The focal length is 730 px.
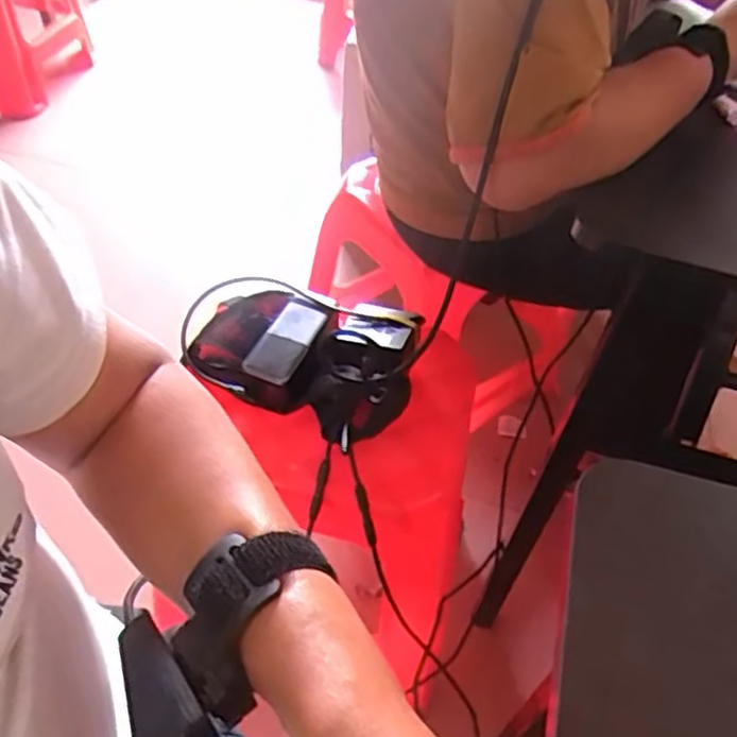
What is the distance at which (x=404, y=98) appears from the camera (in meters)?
0.701

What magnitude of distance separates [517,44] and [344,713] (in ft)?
1.395

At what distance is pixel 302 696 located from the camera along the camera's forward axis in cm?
25.1

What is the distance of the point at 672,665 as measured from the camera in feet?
1.098

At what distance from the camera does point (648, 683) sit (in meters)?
0.330

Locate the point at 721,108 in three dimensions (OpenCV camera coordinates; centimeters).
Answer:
(32.0, -23.5, 66.0)

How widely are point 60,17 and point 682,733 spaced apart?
2140mm

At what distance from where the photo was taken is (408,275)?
98.2cm

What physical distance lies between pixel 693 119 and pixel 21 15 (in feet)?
6.083

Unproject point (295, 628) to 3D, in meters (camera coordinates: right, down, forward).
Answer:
(-0.027, 0.095, 0.266)

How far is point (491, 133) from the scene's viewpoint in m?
0.520

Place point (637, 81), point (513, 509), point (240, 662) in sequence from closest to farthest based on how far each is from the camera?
point (240, 662) < point (637, 81) < point (513, 509)

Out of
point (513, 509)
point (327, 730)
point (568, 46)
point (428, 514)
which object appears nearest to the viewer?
point (327, 730)

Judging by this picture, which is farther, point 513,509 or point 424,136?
point 513,509

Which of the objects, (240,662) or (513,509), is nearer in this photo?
(240,662)

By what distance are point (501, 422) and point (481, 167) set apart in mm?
816

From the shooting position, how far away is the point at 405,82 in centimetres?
68.2

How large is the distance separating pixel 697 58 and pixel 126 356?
1.676 ft

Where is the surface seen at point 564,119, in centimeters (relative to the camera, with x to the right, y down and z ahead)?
(13.7, -17.4, 51.0)

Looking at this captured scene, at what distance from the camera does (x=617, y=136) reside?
57.7cm

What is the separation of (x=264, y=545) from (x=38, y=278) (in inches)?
5.42

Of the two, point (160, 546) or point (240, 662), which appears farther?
point (160, 546)

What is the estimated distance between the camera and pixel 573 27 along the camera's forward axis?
49.6cm
